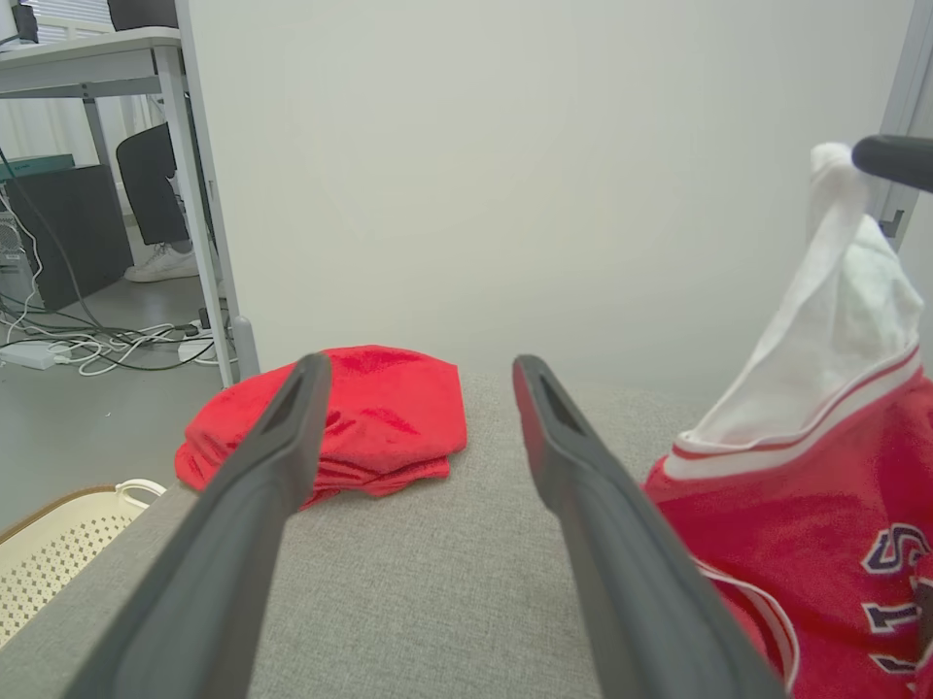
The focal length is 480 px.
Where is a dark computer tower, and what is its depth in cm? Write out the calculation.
Location: (76, 215)
Opposite edges: (34, 175), (65, 305)
Size in the image = √((65 - 34)² + (305 - 175)²) = 134 px
Physical size ≈ 45.2 cm
Distance = focal length × physical size / size in the image = 480 × 45.2 / 134 = 161.9 cm
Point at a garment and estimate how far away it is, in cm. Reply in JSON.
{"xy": [396, 423], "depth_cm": 33.6}
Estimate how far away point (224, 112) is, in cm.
78.8
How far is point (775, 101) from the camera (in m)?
0.56
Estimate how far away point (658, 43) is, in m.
0.57
